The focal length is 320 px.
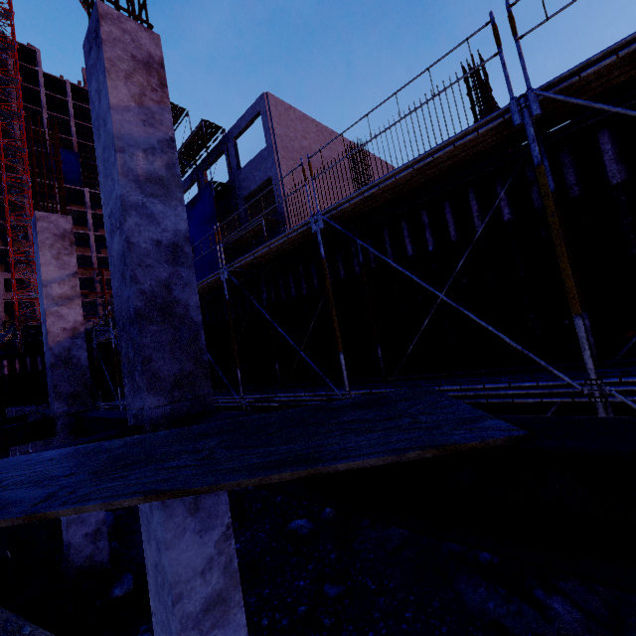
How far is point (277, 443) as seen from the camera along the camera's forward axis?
142 cm

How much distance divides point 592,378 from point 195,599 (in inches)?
196

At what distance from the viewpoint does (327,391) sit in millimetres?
7750

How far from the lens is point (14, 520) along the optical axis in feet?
3.60

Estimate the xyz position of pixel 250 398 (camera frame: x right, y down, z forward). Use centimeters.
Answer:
(-192, 232, 910)

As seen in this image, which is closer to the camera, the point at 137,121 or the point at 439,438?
the point at 439,438

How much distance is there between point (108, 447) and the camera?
2021 millimetres

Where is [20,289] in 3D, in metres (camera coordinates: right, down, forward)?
(-47.15, -4.49, 50.38)

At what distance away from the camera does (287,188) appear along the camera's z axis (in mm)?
17688

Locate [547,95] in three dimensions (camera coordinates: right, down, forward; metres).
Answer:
(2.99, -2.90, 4.15)

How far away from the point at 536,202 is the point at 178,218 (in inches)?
233

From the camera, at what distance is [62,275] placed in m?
6.59

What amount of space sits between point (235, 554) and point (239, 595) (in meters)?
0.37

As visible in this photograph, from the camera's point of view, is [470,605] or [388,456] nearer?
[388,456]

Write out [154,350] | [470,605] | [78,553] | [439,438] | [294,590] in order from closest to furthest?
[439,438], [154,350], [470,605], [294,590], [78,553]

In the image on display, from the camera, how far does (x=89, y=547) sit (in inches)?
240

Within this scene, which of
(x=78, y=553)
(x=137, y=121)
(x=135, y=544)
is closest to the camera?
(x=137, y=121)

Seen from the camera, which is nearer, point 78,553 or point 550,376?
point 550,376

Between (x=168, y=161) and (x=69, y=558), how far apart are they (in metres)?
7.34

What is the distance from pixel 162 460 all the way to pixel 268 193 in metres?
21.4

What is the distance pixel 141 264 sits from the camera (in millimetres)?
2945

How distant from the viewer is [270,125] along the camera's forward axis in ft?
58.7

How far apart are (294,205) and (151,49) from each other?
14.8m
